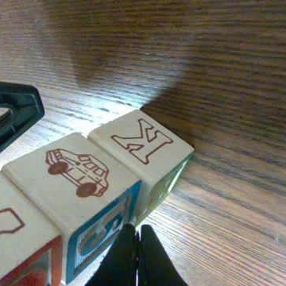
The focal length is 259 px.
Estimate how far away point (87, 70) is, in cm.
12.3
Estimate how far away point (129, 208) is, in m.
0.09
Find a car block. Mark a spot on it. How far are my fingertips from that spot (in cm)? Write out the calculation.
Where the fingertips would meet: at (135, 236), depth ≈ 9.5 cm
Car block: at (79, 179), depth ≈ 7.9 cm
Ahead = object depth - fingertip depth = 7.9 - 9.5 = -1.6 cm
Right of the fingertips ≈ -1.7 cm
Down from the fingertips ≈ -2.3 cm
Total distance = √(ahead² + right² + down²) = √((-1.6)² + (-1.7)² + (-2.3)²) = 3.3 cm
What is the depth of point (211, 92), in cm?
8.9
